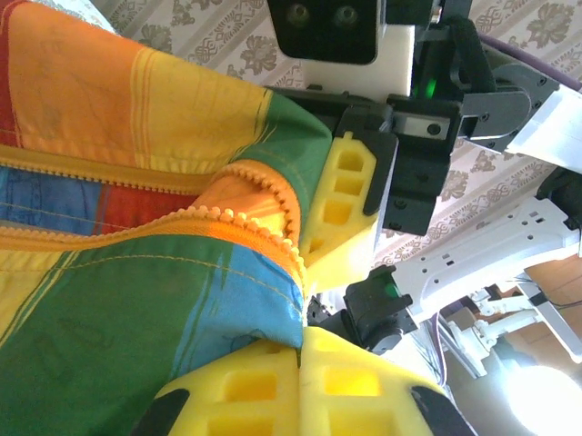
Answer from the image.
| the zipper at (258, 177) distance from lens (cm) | 11 |
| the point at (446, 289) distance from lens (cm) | 40 |
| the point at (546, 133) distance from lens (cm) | 28 |
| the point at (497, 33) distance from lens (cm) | 58 |
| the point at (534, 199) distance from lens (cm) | 40 |
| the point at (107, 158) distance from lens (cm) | 14 |
